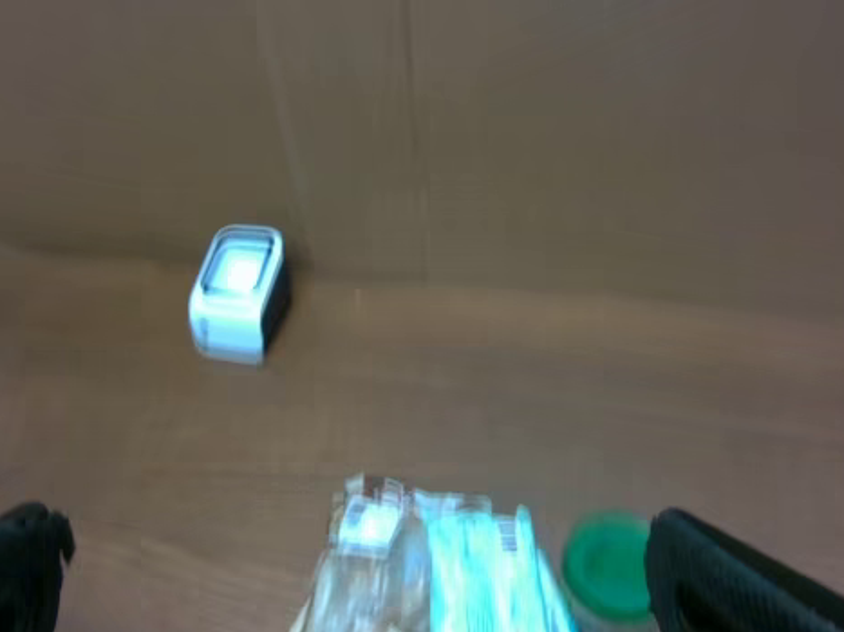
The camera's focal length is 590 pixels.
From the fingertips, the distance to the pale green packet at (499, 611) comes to 32.8 centimetres.
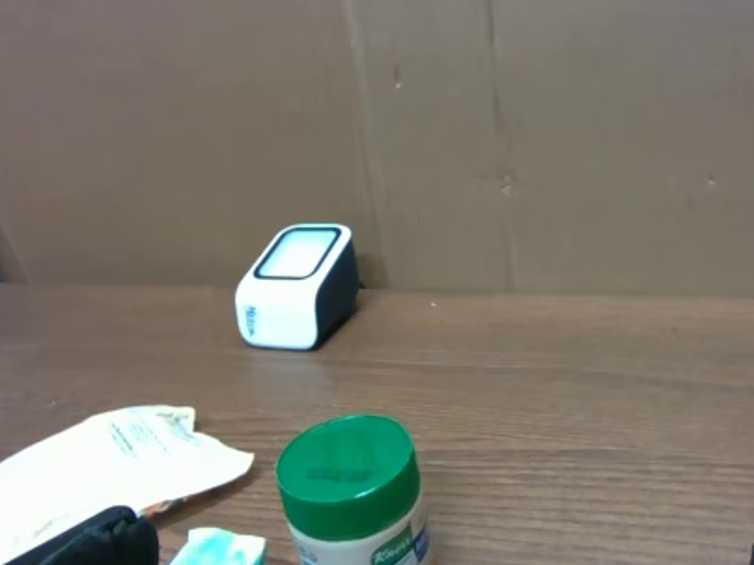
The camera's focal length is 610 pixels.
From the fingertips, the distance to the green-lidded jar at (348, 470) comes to 19.6 centimetres.
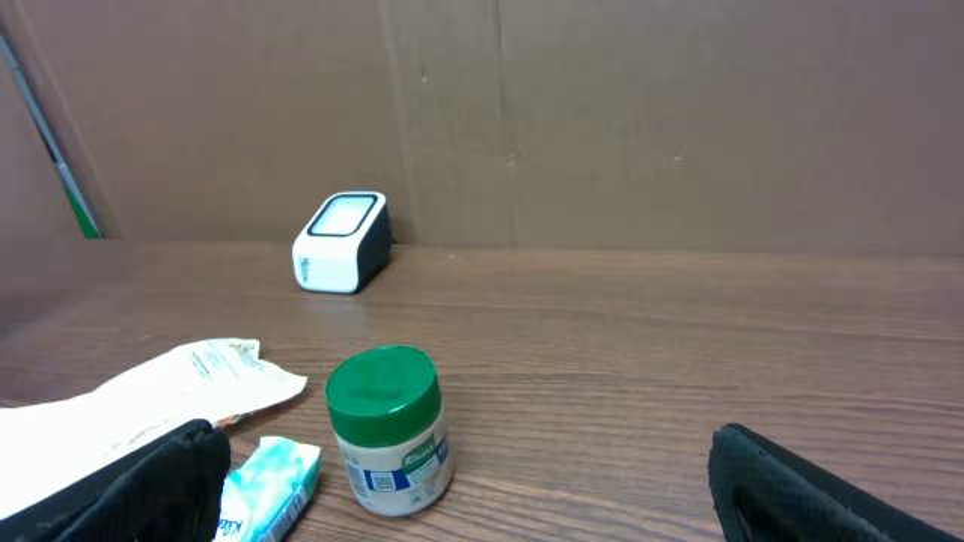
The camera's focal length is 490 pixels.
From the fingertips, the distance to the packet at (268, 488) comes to 25.3 centimetres.
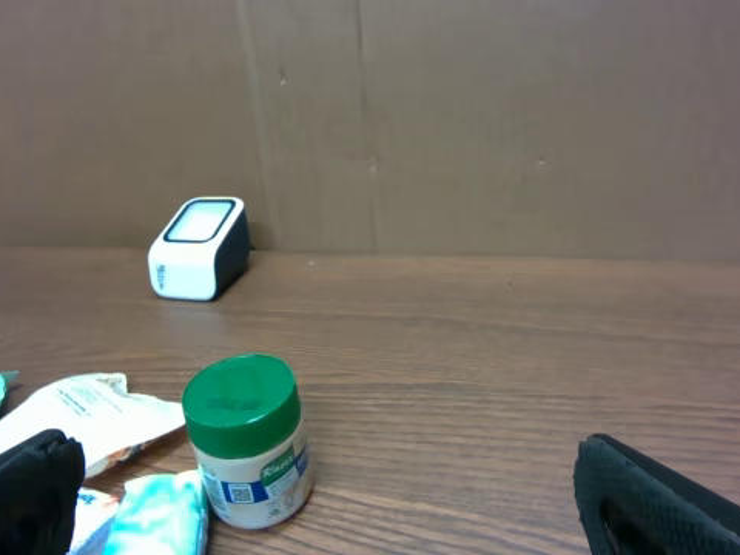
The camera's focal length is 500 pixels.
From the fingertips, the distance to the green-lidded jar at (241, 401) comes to 19.2 centimetres.
